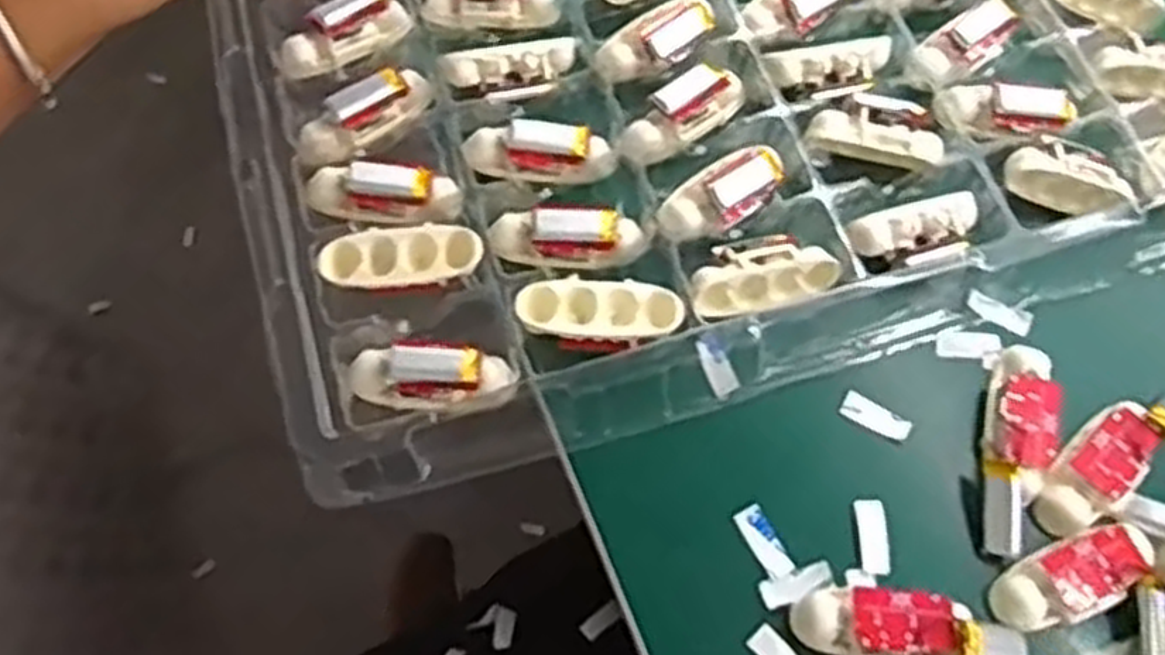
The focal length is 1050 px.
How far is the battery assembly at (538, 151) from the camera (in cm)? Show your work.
Opposite edges: (463, 146), (615, 160)
Actual size ≈ 6.7 cm
Size in pixels = √((615 - 463)² + (160 - 146)²) = 153 px
Depth = focal length × actual size / size in pixels = 1050 × 6.7 / 153 = 46.0 cm
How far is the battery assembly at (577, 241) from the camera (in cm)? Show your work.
Opposite edges: (489, 233), (647, 242)
Actual size ≈ 6.7 cm
Size in pixels = √((647 - 489)² + (242 - 233)²) = 158 px
Depth = focal length × actual size / size in pixels = 1050 × 6.7 / 158 = 44.5 cm
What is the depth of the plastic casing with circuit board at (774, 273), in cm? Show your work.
Opposite edges: (688, 292), (840, 263)
Actual size ≈ 6.4 cm
Size in pixels = √((840 - 688)² + (292 - 263)²) = 155 px
Depth = focal length × actual size / size in pixels = 1050 × 6.4 / 155 = 43.4 cm
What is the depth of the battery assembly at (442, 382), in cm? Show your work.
Opposite edges: (347, 375), (519, 381)
Actual size ≈ 6.8 cm
Size in pixels = √((519 - 347)² + (381 - 375)²) = 172 px
Depth = focal length × actual size / size in pixels = 1050 × 6.8 / 172 = 41.5 cm
